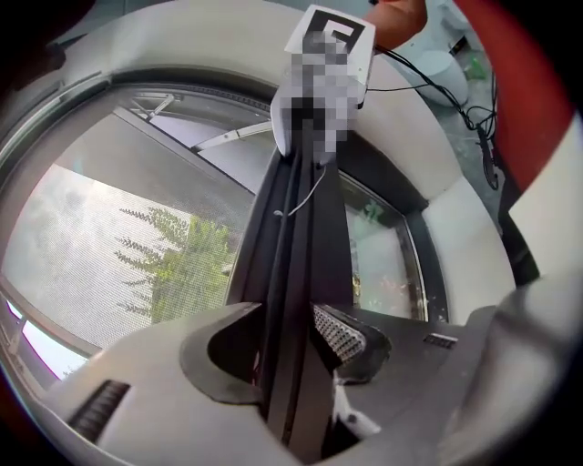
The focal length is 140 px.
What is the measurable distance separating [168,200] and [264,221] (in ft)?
1.426

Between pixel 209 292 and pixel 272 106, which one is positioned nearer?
pixel 272 106

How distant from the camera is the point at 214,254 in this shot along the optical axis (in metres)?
0.423

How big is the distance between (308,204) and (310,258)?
5.4 cm

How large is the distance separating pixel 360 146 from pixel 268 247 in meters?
0.449

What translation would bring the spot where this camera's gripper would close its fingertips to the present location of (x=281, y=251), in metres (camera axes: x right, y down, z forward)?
(-0.015, -0.038, 0.001)

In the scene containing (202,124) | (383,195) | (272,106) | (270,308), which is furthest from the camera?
(383,195)

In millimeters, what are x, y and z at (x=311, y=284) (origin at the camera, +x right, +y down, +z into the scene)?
(17, 41, 106)

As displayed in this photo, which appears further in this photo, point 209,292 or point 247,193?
point 247,193

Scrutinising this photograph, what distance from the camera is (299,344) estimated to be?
0.085 metres

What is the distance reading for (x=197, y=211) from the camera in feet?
1.356

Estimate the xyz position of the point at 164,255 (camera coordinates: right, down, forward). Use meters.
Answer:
(-0.353, 0.062, 0.305)

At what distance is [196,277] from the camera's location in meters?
0.358

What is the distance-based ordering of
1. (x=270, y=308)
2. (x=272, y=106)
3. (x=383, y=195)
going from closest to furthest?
(x=270, y=308) < (x=272, y=106) < (x=383, y=195)

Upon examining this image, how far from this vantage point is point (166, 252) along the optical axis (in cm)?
31.1

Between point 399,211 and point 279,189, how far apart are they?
2.268 ft

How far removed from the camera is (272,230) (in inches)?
4.64

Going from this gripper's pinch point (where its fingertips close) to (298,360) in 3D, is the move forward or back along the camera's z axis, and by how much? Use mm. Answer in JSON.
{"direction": "back", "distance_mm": 30}

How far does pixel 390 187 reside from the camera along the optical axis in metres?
0.466

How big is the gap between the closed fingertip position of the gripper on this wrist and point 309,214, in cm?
7.5

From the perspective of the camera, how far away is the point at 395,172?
0.408 m

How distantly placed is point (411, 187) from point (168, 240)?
87.8 cm

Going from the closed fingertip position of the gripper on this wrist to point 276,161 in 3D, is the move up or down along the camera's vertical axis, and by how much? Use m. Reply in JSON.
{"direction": "up", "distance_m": 0.140}

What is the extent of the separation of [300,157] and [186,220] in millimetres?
410

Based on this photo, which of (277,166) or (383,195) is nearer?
(277,166)

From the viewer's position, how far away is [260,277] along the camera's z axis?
0.103m

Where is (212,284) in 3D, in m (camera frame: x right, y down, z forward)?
(-0.245, 0.163, 0.388)
